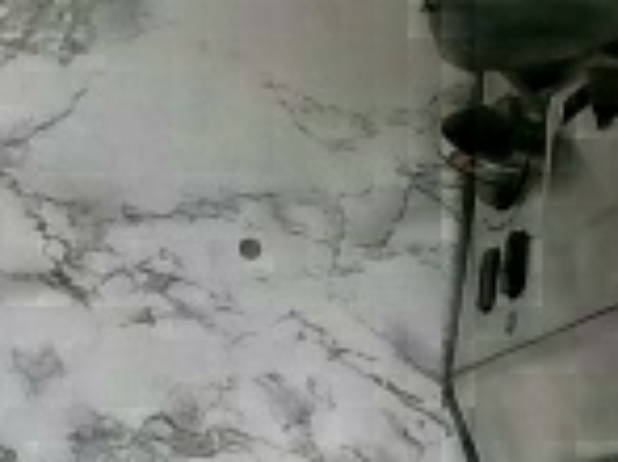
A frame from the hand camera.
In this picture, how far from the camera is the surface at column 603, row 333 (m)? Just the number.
0.257
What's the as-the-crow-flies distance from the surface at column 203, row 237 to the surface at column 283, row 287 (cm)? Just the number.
2.5
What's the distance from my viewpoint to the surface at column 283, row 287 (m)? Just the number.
0.350
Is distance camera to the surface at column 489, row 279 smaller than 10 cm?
no
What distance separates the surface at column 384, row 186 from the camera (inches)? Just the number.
14.4
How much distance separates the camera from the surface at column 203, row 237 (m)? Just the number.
0.348
